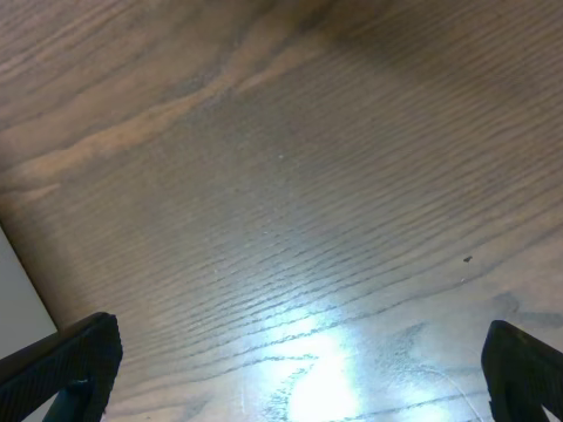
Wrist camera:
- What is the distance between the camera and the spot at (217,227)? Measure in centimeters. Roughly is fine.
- About 25 centimeters.
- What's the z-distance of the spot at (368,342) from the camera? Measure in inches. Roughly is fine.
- About 10 inches.
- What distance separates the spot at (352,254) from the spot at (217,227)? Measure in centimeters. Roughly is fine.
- About 9 centimeters.
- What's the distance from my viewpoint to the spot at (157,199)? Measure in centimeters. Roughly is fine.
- About 26 centimeters.
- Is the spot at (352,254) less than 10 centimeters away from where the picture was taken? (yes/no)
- No.
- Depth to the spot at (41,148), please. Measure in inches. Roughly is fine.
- About 10 inches.
